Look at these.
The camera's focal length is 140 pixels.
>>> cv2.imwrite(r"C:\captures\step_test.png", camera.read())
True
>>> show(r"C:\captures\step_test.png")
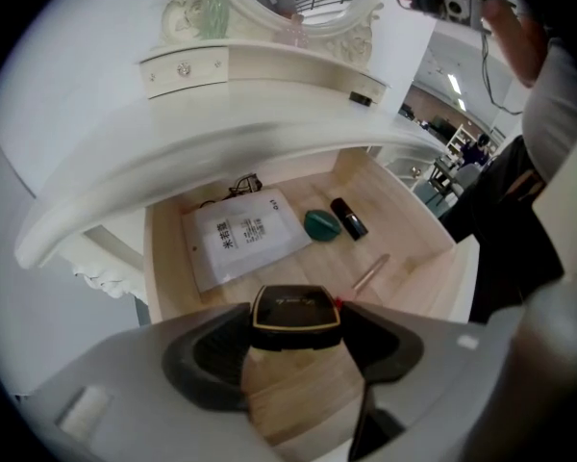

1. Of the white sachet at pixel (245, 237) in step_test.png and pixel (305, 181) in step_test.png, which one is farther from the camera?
pixel (305, 181) in step_test.png
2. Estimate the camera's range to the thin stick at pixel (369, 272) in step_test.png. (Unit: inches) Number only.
7.5
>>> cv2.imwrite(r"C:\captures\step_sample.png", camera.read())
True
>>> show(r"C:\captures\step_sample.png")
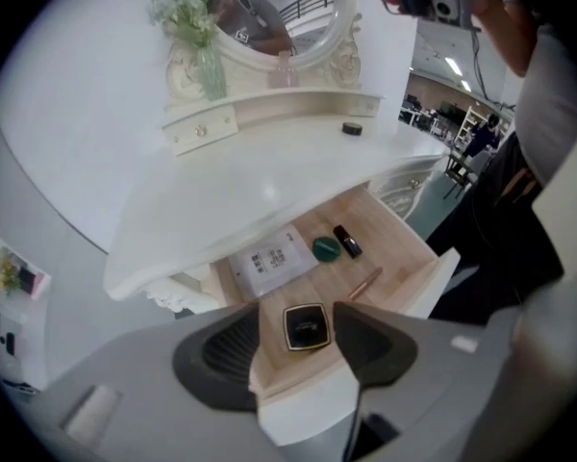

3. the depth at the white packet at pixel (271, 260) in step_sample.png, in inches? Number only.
11.1
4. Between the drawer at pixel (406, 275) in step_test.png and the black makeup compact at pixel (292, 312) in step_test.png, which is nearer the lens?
black makeup compact
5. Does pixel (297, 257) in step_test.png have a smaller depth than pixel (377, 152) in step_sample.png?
Yes.
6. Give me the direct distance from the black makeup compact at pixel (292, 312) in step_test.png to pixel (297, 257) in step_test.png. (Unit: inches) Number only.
3.9
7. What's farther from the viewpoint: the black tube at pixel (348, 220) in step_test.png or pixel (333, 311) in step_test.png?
black tube at pixel (348, 220) in step_test.png
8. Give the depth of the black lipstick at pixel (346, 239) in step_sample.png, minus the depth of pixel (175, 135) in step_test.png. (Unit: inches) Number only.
8.6
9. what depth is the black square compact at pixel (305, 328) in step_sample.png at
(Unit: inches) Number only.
8.2
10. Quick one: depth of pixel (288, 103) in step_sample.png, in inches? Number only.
16.1
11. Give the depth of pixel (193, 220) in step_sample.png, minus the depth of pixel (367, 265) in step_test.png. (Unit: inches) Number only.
-1.1
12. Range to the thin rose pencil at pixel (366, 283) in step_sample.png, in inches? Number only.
9.7
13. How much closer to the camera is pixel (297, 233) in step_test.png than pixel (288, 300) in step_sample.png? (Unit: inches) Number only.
1.4
